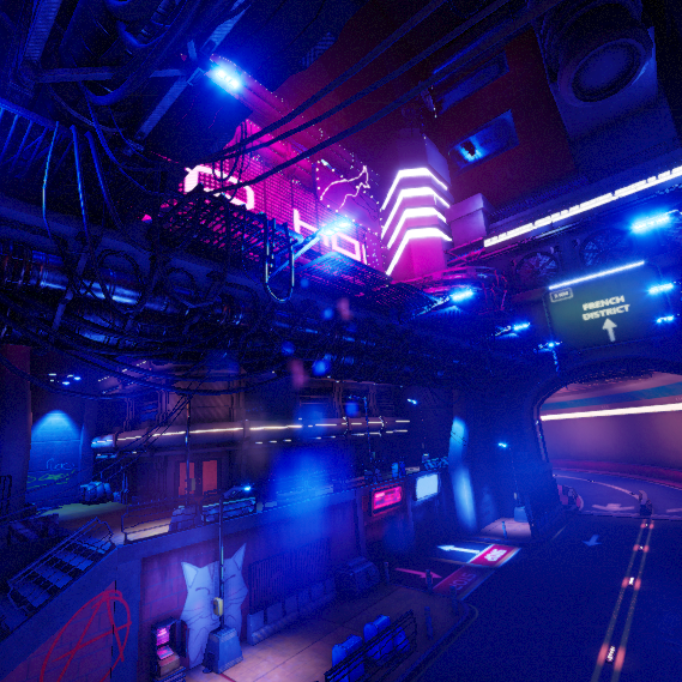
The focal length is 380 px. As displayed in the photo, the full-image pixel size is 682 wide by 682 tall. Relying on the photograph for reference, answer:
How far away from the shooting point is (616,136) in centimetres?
4054

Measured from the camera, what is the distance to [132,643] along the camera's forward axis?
1226 centimetres

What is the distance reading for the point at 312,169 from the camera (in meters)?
33.8

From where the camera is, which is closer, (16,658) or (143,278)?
(143,278)

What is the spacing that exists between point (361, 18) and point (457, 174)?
978 inches

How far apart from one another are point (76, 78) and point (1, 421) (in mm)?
21817

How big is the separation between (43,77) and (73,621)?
46.3 ft

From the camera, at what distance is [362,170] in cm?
4277

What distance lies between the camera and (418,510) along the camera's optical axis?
28375mm

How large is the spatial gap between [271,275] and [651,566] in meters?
25.2

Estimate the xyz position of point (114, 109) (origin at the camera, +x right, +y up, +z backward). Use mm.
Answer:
(-4418, 4507, -7224)

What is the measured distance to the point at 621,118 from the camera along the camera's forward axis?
40.1 meters

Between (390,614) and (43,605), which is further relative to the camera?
(390,614)

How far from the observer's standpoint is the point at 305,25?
424 inches

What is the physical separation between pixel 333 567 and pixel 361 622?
344 centimetres

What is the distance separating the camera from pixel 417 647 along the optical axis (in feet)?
47.0

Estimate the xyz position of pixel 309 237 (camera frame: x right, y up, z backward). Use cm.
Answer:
(-82, 266, -982)

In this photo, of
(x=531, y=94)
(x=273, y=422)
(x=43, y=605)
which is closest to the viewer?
(x=43, y=605)

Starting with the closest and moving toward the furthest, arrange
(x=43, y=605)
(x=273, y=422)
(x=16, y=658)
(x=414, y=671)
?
(x=16, y=658) → (x=43, y=605) → (x=414, y=671) → (x=273, y=422)

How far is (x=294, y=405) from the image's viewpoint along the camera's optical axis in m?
28.2

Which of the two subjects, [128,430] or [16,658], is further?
[128,430]

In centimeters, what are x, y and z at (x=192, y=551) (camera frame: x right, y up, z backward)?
(-574, -811, -1461)

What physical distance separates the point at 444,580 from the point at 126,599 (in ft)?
51.6
